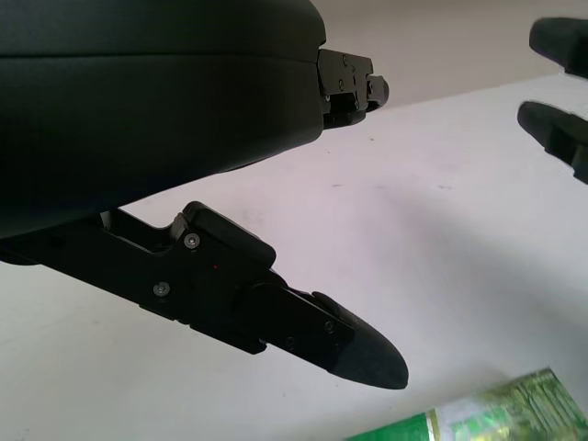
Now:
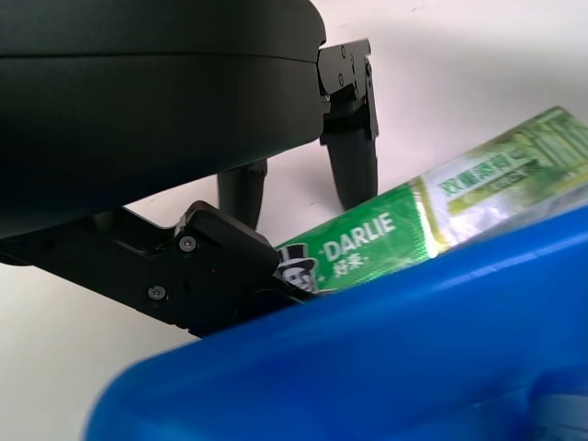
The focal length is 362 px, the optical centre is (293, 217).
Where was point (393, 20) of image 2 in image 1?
[424, 190]
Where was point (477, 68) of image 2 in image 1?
[491, 258]
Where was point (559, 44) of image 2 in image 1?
[560, 251]
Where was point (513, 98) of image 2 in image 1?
[519, 297]
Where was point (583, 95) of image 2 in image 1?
[578, 308]
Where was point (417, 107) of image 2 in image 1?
[438, 286]
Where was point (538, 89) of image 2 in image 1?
[541, 293]
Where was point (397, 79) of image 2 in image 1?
[423, 253]
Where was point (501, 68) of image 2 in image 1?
[511, 263]
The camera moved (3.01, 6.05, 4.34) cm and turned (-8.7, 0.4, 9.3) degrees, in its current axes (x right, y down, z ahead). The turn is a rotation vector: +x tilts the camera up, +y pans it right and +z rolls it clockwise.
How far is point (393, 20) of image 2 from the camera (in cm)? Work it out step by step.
Match in image 1: (424, 190)
Lens distortion: small
Corrected for the turn = (424, 190) rotated by (8.7, -0.4, -9.3) degrees = (414, 113)
Disparity in y = 113 - 20 = 93 px
Pixels from centre = 113 - 217 = -104 px
Depth = (focal length * move down - pixels from centre * move ahead) / disparity = (362 * 6.05 - (-104) * 4.34) / 93 = (2190.1 - (-451.36)) / 93 = 2641.46 / 93 = 28.4 cm
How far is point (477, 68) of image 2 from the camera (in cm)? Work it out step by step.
Match in image 1: (491, 258)
Lens distortion: small
Corrected for the turn = (491, 258) rotated by (8.7, -0.4, -9.3) degrees = (488, 171)
Disparity in y = 171 - 68 = 103 px
Pixels from centre = 171 - 217 = -46 px
Depth = (focal length * move down - pixels from centre * move ahead) / disparity = (362 * 6.05 - (-46) * 4.34) / 103 = (2190.1 - (-199.64)) / 103 = 2389.74 / 103 = 23.2 cm
